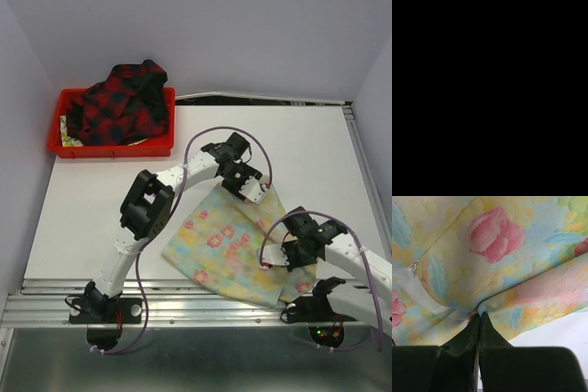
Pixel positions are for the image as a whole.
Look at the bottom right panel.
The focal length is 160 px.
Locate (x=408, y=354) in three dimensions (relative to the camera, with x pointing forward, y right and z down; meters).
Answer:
(0.032, -0.017, 0.012)

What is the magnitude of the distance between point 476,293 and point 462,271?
24 mm

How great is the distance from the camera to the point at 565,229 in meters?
0.10

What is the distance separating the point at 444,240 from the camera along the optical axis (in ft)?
0.34

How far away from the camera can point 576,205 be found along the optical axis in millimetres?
94

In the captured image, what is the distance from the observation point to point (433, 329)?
0.513 ft

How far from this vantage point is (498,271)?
0.394 ft

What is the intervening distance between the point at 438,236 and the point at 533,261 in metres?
0.07

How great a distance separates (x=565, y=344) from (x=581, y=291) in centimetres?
14.5

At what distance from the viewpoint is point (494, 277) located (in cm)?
12.4

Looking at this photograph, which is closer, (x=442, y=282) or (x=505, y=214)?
(x=505, y=214)

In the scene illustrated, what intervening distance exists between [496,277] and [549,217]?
5.3 centimetres

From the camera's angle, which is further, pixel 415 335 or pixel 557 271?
pixel 415 335

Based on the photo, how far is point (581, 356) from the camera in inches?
11.33

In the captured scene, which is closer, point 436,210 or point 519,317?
point 436,210

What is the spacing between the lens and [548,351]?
0.03 meters

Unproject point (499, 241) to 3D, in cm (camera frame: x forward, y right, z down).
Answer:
(10.3, 0.6, -3.3)
